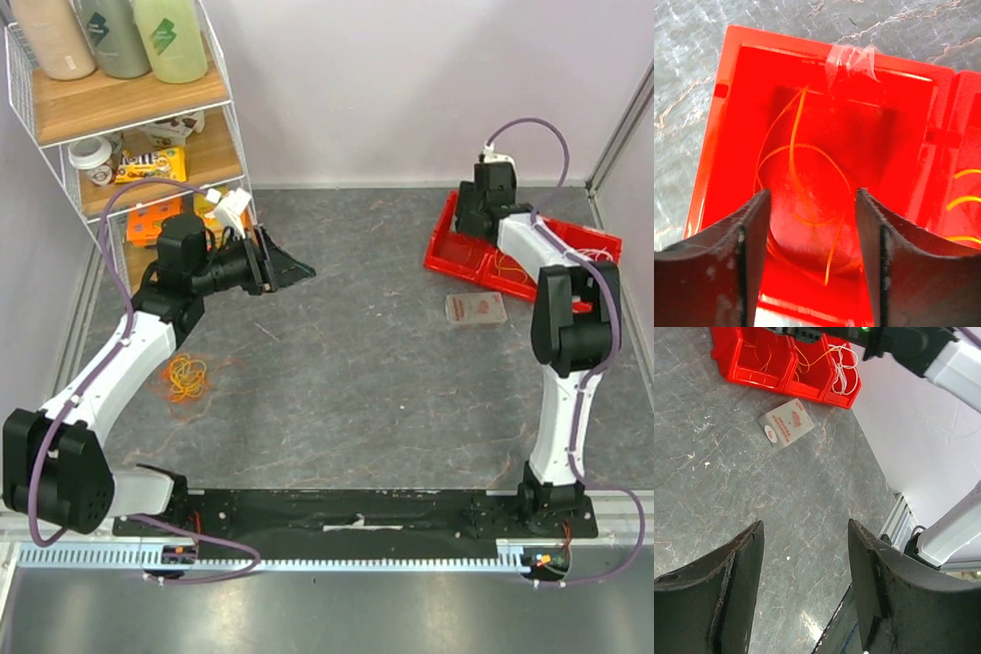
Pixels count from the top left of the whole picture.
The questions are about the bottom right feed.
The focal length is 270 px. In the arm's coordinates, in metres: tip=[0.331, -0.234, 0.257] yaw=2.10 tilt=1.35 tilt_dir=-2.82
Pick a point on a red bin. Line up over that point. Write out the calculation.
Red bin: pixel (732, 362)
Where the gripper would land: (662, 567)
Offset right in the picture ≈ 0.023 m
Offset up in the picture ≈ 0.301 m
Picture right, in the arm's axes = (cos(yaw), sin(yaw)) = (cos(2.10), sin(2.10)) = (-0.505, 0.863)
Picture up, in the arm's axes = (-sin(yaw), cos(yaw)) = (-0.863, -0.505)
Move = offset right · picture right + offset up · picture up = 0.023 · (-0.505, 0.863) + 0.301 · (-0.863, -0.505) = (-0.271, -0.132) m
Goal = tip + move = (0.331, -0.234) + (-0.271, -0.132) = (0.060, -0.366) m
Length of the move = √((-0.271)² + (-0.132)²) = 0.301 m
Lined up already (within 0.02 m)? 0.301 ≥ 0.02, so no
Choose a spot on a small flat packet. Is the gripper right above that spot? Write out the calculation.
Small flat packet: pixel (785, 424)
Where the gripper would land: (662, 567)
Offset right in the picture ≈ 0.152 m
Offset up in the picture ≈ 0.268 m
Picture right, in the arm's axes = (cos(yaw), sin(yaw)) = (cos(2.10), sin(2.10)) = (-0.505, 0.863)
Picture up, in the arm's axes = (-sin(yaw), cos(yaw)) = (-0.863, -0.505)
Move = offset right · picture right + offset up · picture up = 0.152 · (-0.505, 0.863) + 0.268 · (-0.863, -0.505) = (-0.308, -0.004) m
Goal = tip + move = (0.331, -0.234) + (-0.308, -0.004) = (0.023, -0.238) m
Length of the move = √((-0.308)² + (-0.004)²) = 0.308 m
Lined up (within 0.02 m)? 0.308 ≥ 0.02, so no
